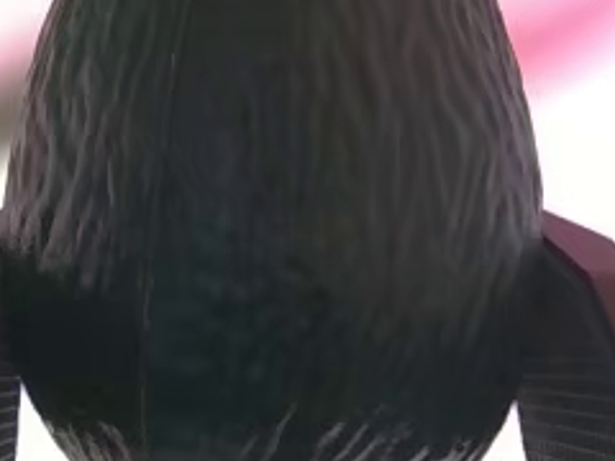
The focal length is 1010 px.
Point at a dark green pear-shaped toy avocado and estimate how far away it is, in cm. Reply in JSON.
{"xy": [278, 183], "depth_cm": 10.1}
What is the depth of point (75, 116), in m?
0.108
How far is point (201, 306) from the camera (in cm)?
10.5
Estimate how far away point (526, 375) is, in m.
0.121
